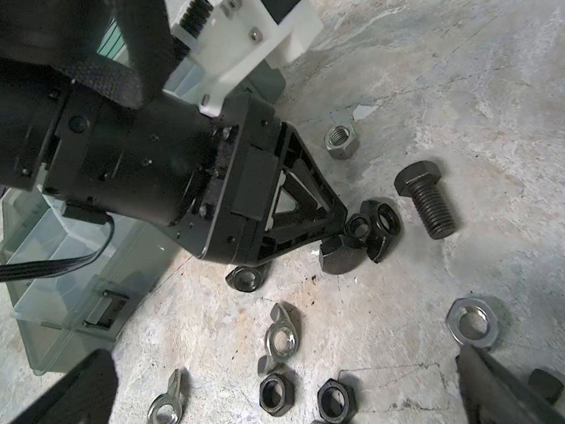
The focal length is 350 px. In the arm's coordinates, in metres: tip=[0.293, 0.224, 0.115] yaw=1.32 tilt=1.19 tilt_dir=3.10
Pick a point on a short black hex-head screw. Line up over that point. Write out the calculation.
Short black hex-head screw: at (418, 177)
Going straight down, the gripper lands at: (385, 408)
Error right in the image ≈ 0.045 m
Error up in the image ≈ 0.101 m
Image right, in the arm's axes = (cos(yaw), sin(yaw)) = (cos(1.32), sin(1.32)) = (0.248, 0.969)
Image up, in the arm's axes = (-sin(yaw), cos(yaw)) = (-0.969, 0.248)
Move = error right · image right + error up · image up = 0.045 · (0.248, 0.969) + 0.101 · (-0.969, 0.248) = (-0.087, 0.069) m
Goal = tip + move = (0.293, 0.224) + (-0.087, 0.069) = (0.206, 0.293) m
Length of the move = √((-0.087)² + 0.069²) = 0.111 m
Lined up before the move (within 0.02 m)? 0.111 ≥ 0.02, so no
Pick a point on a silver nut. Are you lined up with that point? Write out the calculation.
Silver nut: at (473, 321)
Going straight down, the gripper lands at: (385, 408)
Error right in the image ≈ 0.050 m
Error up in the image ≈ 0.030 m
Image right, in the arm's axes = (cos(yaw), sin(yaw)) = (cos(1.32), sin(1.32)) = (0.248, 0.969)
Image up, in the arm's axes = (-sin(yaw), cos(yaw)) = (-0.969, 0.248)
Move = error right · image right + error up · image up = 0.050 · (0.248, 0.969) + 0.030 · (-0.969, 0.248) = (-0.017, 0.056) m
Goal = tip + move = (0.293, 0.224) + (-0.017, 0.056) = (0.276, 0.280) m
Length of the move = √((-0.017)² + 0.056²) = 0.059 m
Lined up (within 0.02 m)? 0.059 ≥ 0.02, so no
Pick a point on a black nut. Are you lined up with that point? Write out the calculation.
Black nut: at (336, 396)
Going straight down, the gripper lands at: (385, 408)
Error right in the image ≈ -0.024 m
Error up in the image ≈ 0.006 m
Image right, in the arm's axes = (cos(yaw), sin(yaw)) = (cos(1.32), sin(1.32)) = (0.248, 0.969)
Image up, in the arm's axes = (-sin(yaw), cos(yaw)) = (-0.969, 0.248)
Move = error right · image right + error up · image up = -0.024 · (0.248, 0.969) + 0.006 · (-0.969, 0.248) = (-0.012, -0.022) m
Goal = tip + move = (0.293, 0.224) + (-0.012, -0.022) = (0.281, 0.202) m
Length of the move = √((-0.012)² + (-0.022)²) = 0.025 m
Lined up (within 0.02 m)? 0.025 ≥ 0.02, so no
